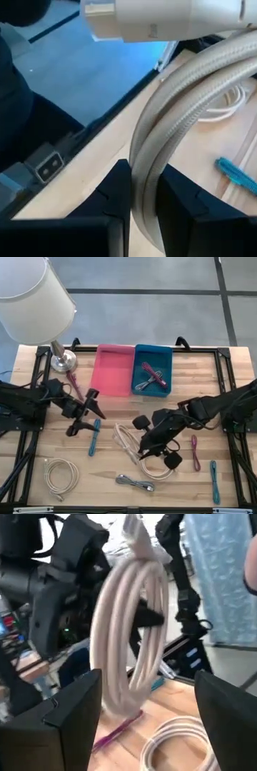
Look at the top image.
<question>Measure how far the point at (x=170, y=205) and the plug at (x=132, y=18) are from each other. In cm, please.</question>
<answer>6.0 centimeters.</answer>
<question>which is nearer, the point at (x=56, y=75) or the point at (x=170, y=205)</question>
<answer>The point at (x=170, y=205).</answer>
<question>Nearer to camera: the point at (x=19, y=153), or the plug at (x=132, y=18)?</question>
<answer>The plug at (x=132, y=18).</answer>
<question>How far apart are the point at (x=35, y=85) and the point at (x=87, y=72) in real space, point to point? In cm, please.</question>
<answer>42.6 centimeters.</answer>
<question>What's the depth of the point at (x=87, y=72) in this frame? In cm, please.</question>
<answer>190.4 centimeters.</answer>
